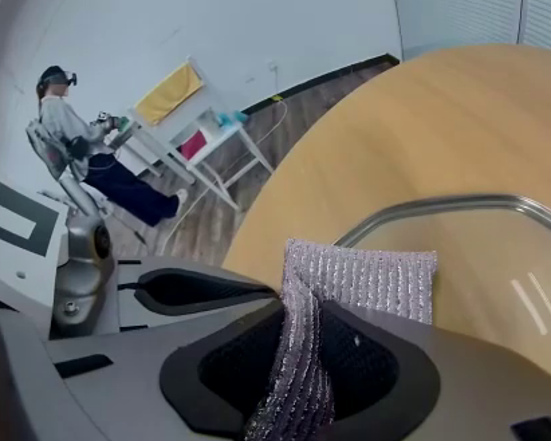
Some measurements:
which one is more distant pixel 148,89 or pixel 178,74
That's pixel 148,89.
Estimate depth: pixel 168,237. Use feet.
About 5.3ft.
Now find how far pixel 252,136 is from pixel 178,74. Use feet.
Straight line: 3.5ft.
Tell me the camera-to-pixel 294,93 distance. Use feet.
It's about 5.7ft away.
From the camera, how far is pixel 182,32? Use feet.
Maybe 4.1ft.
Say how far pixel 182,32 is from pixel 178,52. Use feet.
It comes to 0.6ft.
